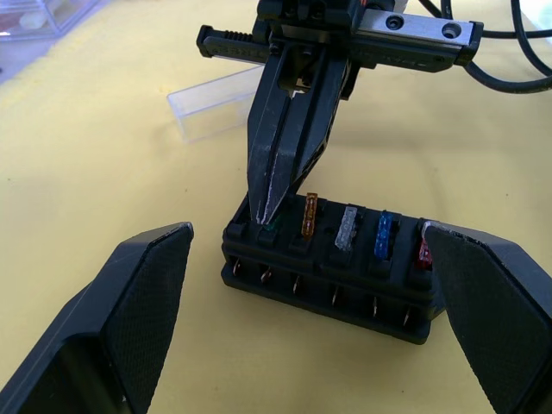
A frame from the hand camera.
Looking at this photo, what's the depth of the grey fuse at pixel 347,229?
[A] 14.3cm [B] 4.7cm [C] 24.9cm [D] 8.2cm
A
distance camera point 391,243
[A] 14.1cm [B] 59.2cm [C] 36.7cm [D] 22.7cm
A
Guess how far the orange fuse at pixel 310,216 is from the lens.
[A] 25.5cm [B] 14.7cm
B
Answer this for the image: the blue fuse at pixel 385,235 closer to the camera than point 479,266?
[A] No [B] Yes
A
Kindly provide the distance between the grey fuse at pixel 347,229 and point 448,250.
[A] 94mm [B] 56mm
B
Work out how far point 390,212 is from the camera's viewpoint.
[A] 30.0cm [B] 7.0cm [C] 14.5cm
C
